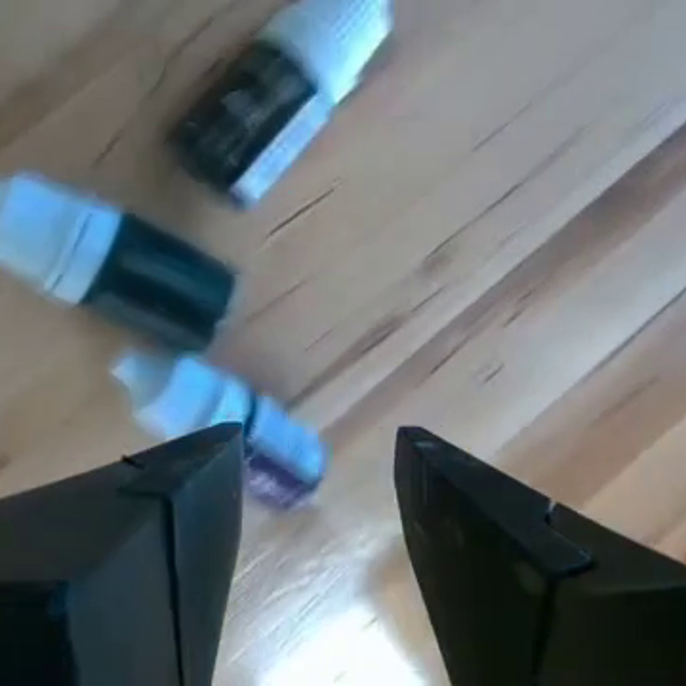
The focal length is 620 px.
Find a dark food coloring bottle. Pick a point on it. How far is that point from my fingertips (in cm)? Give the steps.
Where the fingertips would meet: pixel (328, 452), depth ≈ 10.9 cm
Dark food coloring bottle: pixel (80, 248), depth ≈ 9.7 cm
Ahead = object depth − fingertip depth = 9.7 − 10.9 = -1.2 cm
Right of the fingertips ≈ -4.0 cm
Down from the fingertips ≈ -3.4 cm
Total distance = √(ahead² + right² + down²) = √((-1.2)² + (-4.0)² + (-3.4)²) = 5.4 cm
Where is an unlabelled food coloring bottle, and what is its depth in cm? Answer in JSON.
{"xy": [187, 397], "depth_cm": 11.5}
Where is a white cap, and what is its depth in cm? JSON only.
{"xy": [330, 31], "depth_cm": 9.9}
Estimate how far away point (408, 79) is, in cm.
12.3
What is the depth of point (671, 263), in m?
0.169
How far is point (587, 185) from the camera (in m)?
0.149
